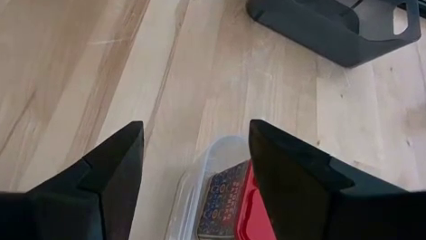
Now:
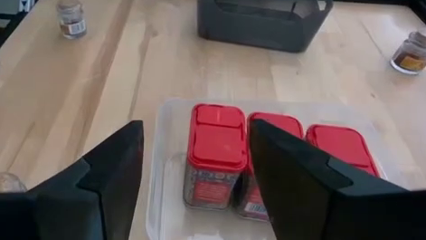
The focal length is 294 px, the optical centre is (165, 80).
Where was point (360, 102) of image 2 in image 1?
[394, 148]
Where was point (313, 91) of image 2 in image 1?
[353, 123]
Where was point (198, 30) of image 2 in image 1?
[247, 5]
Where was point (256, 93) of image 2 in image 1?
[296, 111]
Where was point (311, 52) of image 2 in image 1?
[360, 71]
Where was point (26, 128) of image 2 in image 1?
[24, 97]
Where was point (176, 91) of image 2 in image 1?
[212, 87]
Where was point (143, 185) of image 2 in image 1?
[161, 206]
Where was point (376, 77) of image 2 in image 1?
[415, 120]
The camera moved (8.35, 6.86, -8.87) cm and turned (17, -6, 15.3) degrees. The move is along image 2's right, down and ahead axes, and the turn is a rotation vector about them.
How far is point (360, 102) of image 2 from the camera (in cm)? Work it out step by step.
Same point in image 1: (394, 148)
Lens distortion: small
Corrected for the turn = (394, 148) rotated by (-17, 6, -15.3) degrees = (499, 177)
Shift in x = 499 - 360 = 139 px
Pixels from centre = 499 - 165 = 334 px
Depth = (focal length * move right - pixels from centre * move ahead) / shift = (294 * 8.35 - 334 * (-8.87)) / 139 = (2454.9 - (-2962.58)) / 139 = 5417.48 / 139 = 39.0 cm
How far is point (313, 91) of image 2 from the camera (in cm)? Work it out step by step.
Same point in image 1: (353, 123)
Lens distortion: small
Corrected for the turn = (353, 123) rotated by (-17, 6, -15.3) degrees = (433, 159)
Shift in x = 433 - 313 = 120 px
Pixels from centre = 433 - 165 = 268 px
Depth = (focal length * move right - pixels from centre * move ahead) / shift = (294 * 8.35 - 268 * (-8.87)) / 120 = (2454.9 - (-2377.16)) / 120 = 4832.06 / 120 = 40.3 cm
